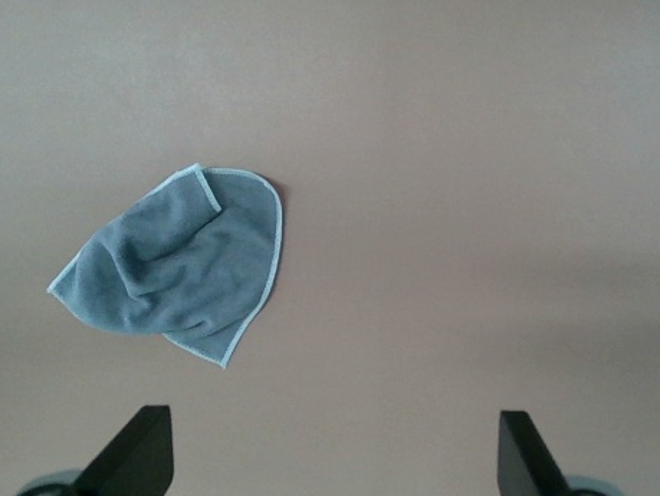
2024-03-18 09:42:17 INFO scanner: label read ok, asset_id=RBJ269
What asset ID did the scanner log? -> The logged asset ID is RBJ269.
How far from the camera would you say the surface at (551,240) is? Roughly is fine. -> 55 centimetres
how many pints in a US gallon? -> 8 US pints
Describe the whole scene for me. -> A crumpled, partly folded blue-grey cloth with lighter blue edging lies on a plain beige-grey surface. Two dark gripper fingers poke in at the bottom left and bottom right. The rest of the surface looks empty, with some soft shading on the right.
Now find how far the surface at (0,230) is from the towel @ (190,262). Roughly is fine. -> 22 centimetres
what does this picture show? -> It shows a loosely folded blue-grey cloth lying on a bare beige-grey surface, seen from a gripper's camera.
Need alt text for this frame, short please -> A rumpled blue-grey cloth on a plain beige surface, with two dark gripper fingers at the bottom edge.
